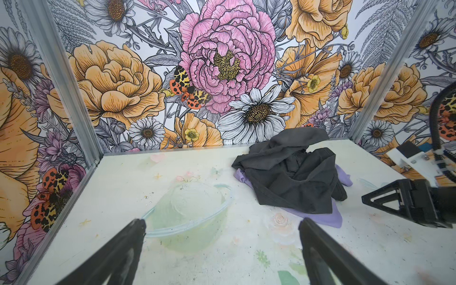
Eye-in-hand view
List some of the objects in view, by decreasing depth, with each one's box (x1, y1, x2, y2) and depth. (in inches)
- black cloth: [232, 127, 347, 214]; 17.9 in
- purple cloth: [234, 164, 353, 228]; 17.3 in

